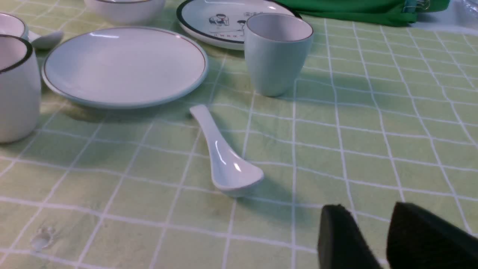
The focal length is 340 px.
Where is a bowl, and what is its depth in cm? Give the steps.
Position in the image: (123, 12)
Endpoints: (95, 12), (159, 12)
Size in the image = 159 - 95 = 64 px
Physical size: about 8.3 cm
Distance from the camera = focal length * physical size / size in the image = 340 * 8.3 / 64 = 44.1 cm
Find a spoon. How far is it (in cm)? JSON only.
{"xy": [236, 175], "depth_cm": 28.7}
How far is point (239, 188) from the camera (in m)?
0.258
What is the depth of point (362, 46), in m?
0.530
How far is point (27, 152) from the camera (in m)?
0.300
